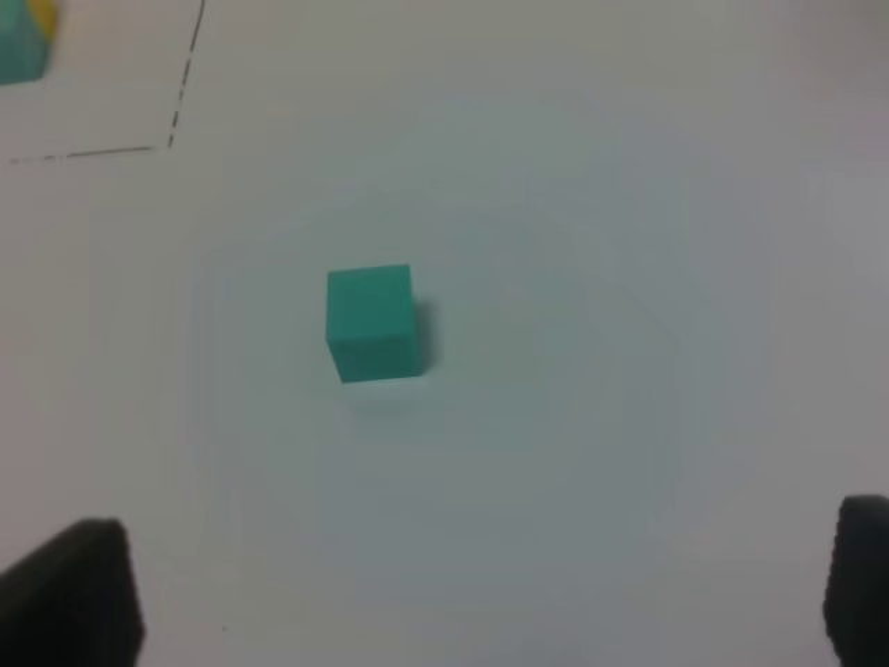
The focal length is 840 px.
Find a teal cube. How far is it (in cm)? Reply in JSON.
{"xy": [371, 320], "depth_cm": 39.0}
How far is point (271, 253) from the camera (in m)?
0.47
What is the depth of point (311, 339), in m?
0.43
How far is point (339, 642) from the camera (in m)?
0.34
